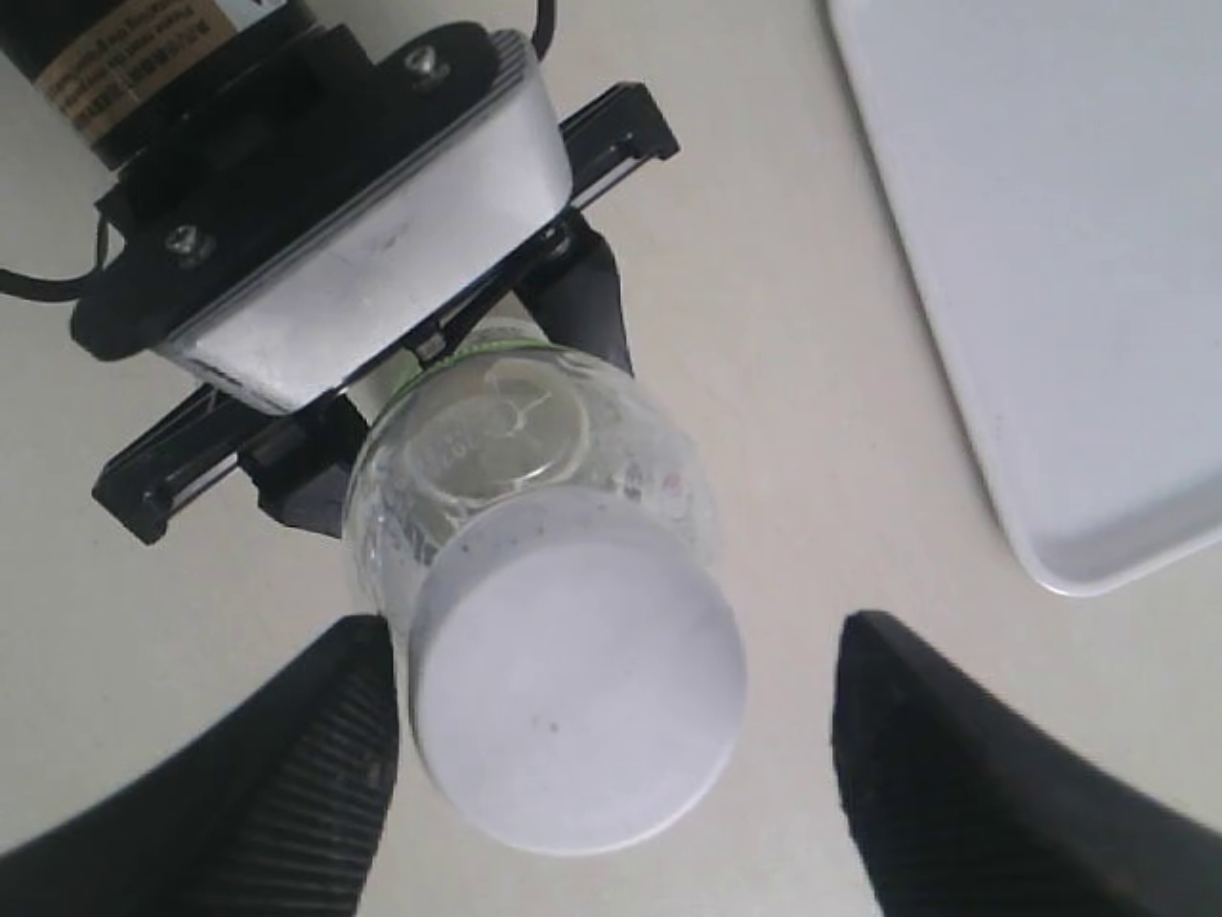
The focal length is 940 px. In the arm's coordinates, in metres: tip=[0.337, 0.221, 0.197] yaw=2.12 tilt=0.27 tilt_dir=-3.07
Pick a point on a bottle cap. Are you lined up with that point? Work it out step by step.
Bottle cap: at (579, 717)
Spot straight below the gripper: (620, 683)
Gap right in the picture ≈ -0.007 m
Gap up in the picture ≈ 0.002 m
Picture right, in the arm's axes = (cos(yaw), sin(yaw)) = (cos(2.12), sin(2.12)) = (-0.522, 0.853)
Picture up, in the arm's axes = (-sin(yaw), cos(yaw)) = (-0.853, -0.522)
Move = gap right × picture right + gap up × picture up = -0.007 × (-0.522, 0.853) + 0.002 × (-0.853, -0.522) = (0.002, -0.007) m
Target = tip + move = (0.337, 0.221) + (0.002, -0.007) = (0.339, 0.214) m
Length of the move = √(0.002² + (-0.007)²) = 0.007 m
Lined up (within 0.02 m)? 0.007 < 0.02, so yes
